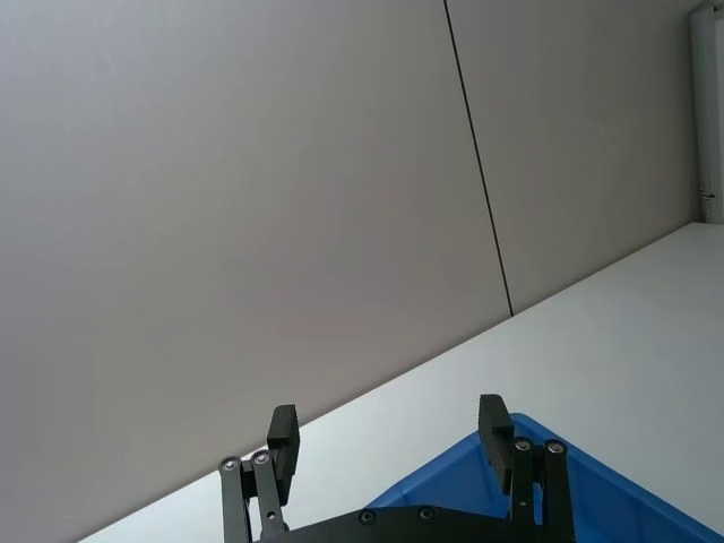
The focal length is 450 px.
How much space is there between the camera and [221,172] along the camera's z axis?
0.493 metres

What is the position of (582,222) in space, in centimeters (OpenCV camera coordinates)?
(36.0, -7.0, 73.3)

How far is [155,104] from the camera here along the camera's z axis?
1.498 ft

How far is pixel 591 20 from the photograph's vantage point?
66.8cm

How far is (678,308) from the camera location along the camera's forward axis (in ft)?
1.912

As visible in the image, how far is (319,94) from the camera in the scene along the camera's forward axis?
524 mm

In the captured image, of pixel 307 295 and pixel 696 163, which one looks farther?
pixel 696 163

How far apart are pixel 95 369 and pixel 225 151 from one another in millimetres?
273

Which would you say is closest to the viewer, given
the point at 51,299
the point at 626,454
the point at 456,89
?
the point at 626,454

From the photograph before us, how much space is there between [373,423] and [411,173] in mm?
321

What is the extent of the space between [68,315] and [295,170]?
286 millimetres

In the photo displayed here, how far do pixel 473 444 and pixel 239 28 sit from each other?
1.557 feet

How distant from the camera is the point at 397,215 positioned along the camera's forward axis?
591mm

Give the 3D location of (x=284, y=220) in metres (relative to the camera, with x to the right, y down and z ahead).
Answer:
(-0.094, -0.053, 0.530)

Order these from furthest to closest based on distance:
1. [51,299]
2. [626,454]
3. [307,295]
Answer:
[307,295] → [51,299] → [626,454]

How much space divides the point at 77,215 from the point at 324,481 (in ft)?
1.222

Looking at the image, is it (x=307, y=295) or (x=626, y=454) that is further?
(x=307, y=295)

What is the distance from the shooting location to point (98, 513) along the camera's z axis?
1.624 feet

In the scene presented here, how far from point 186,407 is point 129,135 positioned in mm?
308

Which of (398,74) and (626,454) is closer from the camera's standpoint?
(626,454)

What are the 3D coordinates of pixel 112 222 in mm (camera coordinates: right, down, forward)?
(-259, -44, 457)

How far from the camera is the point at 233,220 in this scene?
0.506 metres

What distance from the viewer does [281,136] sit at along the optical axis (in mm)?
513
